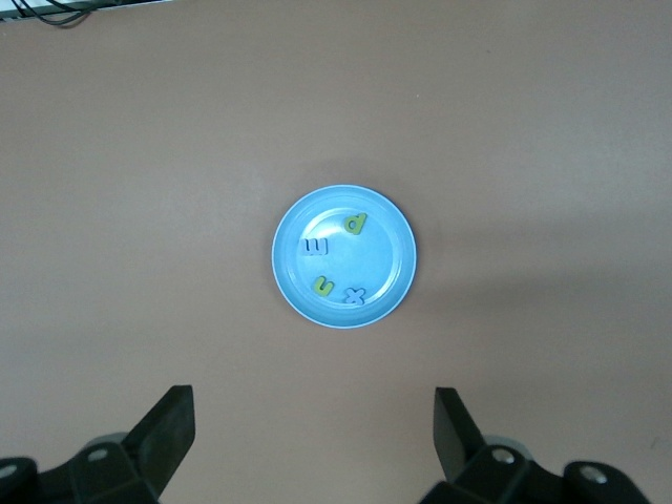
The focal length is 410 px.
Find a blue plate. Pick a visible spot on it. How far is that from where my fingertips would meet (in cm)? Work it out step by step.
Where the fingertips would meet: pixel (313, 410), depth ≈ 16.4 cm
Blue plate: pixel (343, 244), depth ≈ 58.2 cm
Ahead = object depth − fingertip depth = 58.2 − 16.4 = 41.8 cm
Right of the fingertips ≈ 1.7 cm
Down from the fingertips ≈ -8.0 cm
Total distance = √(ahead² + right² + down²) = √(41.8² + 1.7² + (-8.0)²) = 42.6 cm
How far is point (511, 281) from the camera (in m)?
0.576
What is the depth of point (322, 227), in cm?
58.1
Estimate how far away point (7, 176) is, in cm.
61.2
